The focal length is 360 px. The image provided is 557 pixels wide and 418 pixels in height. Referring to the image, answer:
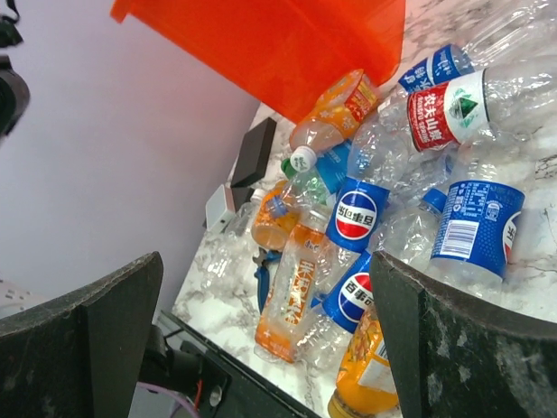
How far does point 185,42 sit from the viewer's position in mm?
567

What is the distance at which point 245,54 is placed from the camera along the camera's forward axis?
0.566 m

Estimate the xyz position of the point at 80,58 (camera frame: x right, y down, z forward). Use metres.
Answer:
(-0.434, -0.330, 0.771)

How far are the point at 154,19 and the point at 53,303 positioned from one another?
0.555 meters

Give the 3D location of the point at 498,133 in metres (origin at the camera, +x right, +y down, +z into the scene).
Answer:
(0.217, -0.075, 0.346)

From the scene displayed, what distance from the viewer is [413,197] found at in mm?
383

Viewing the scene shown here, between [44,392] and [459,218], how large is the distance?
309 mm

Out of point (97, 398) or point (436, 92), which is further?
point (436, 92)

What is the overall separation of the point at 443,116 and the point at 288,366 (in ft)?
1.160

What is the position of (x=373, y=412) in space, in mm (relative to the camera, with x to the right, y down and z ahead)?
(86, 184, 315)

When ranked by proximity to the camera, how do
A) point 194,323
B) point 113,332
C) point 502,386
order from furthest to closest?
point 194,323
point 113,332
point 502,386

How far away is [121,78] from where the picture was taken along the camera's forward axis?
81.7 centimetres

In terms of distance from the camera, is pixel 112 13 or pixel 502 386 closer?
pixel 502 386

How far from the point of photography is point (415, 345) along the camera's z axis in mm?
99

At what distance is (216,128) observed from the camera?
0.946 meters

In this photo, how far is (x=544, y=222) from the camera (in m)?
0.300

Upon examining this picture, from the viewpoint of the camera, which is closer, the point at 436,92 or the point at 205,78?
the point at 436,92

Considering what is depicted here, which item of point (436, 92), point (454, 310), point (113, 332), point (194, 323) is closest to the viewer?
point (454, 310)

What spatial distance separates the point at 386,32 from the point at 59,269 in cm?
77.5

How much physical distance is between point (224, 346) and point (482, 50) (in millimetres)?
574

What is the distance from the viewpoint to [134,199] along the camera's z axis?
0.827m

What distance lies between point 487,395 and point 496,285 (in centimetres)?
28.6

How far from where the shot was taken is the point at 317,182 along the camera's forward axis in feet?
1.542
